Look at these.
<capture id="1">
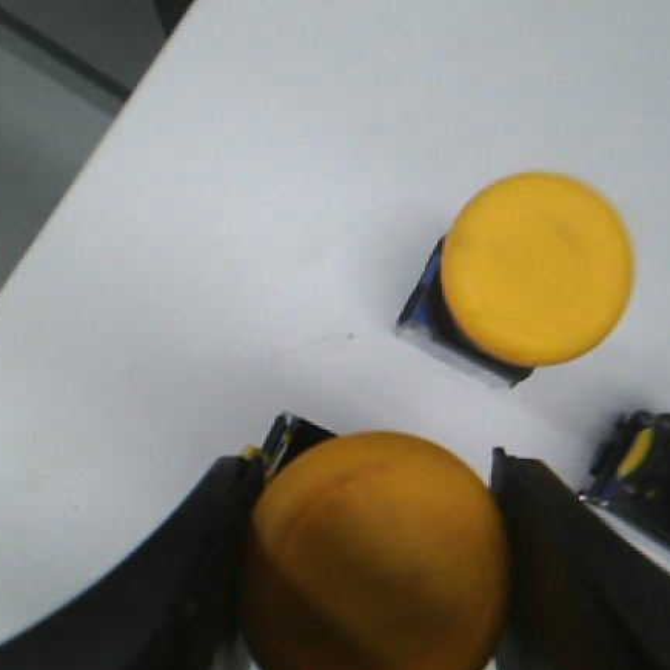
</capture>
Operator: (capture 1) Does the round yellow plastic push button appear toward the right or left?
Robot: right
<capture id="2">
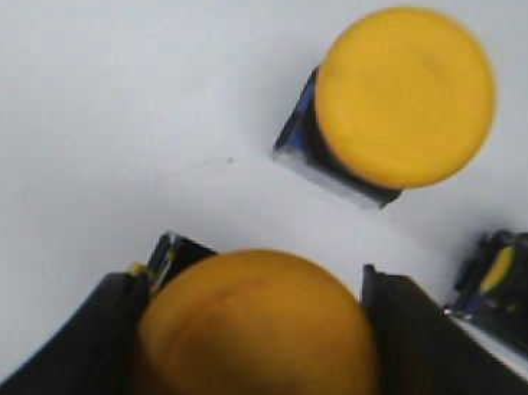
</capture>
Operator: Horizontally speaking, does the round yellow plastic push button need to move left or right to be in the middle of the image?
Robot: left
